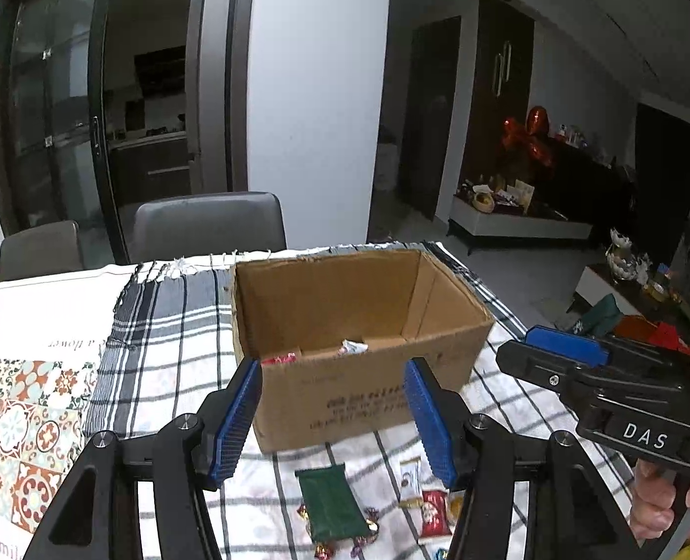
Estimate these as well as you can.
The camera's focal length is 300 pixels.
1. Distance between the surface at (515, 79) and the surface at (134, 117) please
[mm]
Around 3950 millimetres.
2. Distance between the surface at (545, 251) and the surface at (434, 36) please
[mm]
Around 2462 millimetres.
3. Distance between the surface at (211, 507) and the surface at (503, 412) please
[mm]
Around 367 millimetres.
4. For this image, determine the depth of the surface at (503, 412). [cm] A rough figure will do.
Around 34 centimetres.
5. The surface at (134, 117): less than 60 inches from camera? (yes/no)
No.
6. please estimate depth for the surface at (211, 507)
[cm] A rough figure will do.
Around 21 centimetres.
